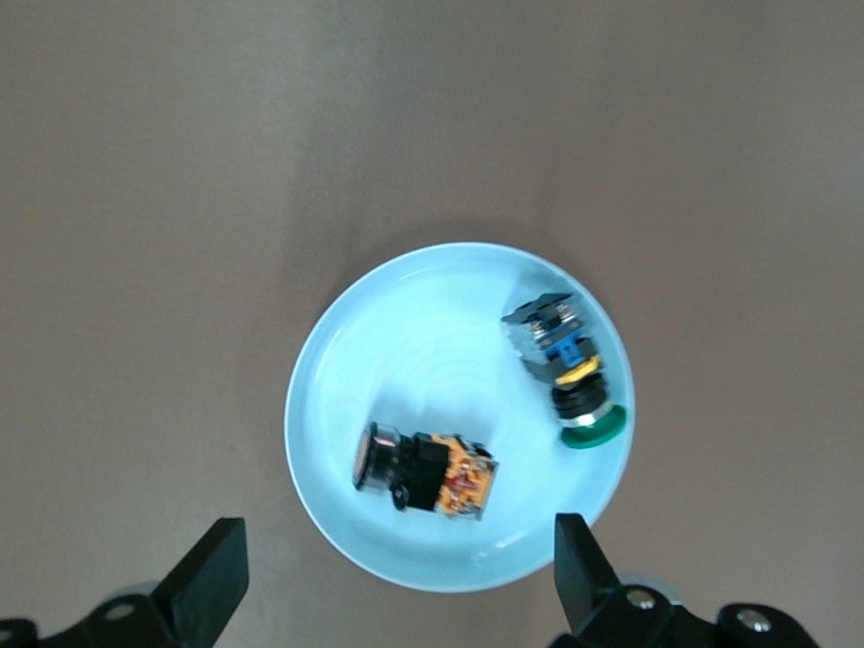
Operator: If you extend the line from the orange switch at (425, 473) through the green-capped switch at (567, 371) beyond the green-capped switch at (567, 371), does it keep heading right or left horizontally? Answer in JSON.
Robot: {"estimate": "right"}
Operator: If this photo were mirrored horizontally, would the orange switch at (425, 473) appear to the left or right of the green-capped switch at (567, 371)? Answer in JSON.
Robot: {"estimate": "right"}
